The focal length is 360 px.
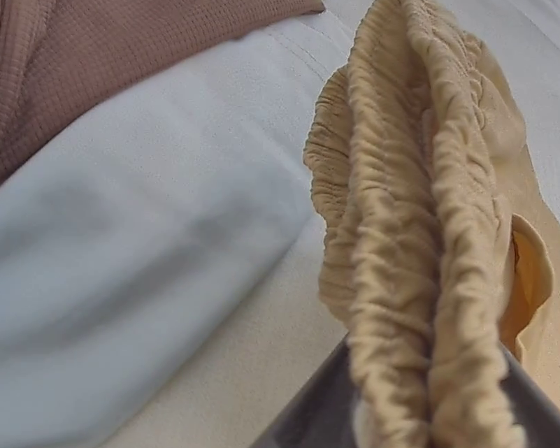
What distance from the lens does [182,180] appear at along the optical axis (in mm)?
139

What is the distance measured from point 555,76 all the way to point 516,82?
0.379ft

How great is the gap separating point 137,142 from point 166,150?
1.1 centimetres

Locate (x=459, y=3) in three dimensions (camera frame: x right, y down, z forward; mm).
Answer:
(174, -226, 293)

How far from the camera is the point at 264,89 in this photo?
0.16m

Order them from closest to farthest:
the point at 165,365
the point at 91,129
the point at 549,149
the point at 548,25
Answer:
the point at 91,129 → the point at 165,365 → the point at 549,149 → the point at 548,25

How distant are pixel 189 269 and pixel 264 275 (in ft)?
0.13

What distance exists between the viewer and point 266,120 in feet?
0.52

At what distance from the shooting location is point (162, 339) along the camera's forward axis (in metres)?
0.14

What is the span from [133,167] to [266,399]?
0.10 meters

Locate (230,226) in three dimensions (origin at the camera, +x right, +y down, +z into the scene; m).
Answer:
(-0.020, 0.001, 0.152)

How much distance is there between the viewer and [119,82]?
0.425 feet

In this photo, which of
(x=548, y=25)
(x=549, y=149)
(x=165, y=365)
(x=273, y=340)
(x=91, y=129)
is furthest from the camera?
(x=548, y=25)

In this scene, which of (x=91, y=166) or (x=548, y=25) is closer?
(x=91, y=166)

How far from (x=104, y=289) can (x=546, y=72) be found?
1.519ft

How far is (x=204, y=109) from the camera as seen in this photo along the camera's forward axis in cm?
14.4

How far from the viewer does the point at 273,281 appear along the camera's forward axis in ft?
0.57

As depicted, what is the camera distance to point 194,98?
0.14 metres

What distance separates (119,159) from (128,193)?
0.039ft

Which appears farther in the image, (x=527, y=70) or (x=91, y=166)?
(x=527, y=70)

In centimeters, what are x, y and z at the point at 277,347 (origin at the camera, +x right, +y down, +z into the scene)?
(-0.3, 5.4, 16.6)

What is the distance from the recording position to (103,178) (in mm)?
124
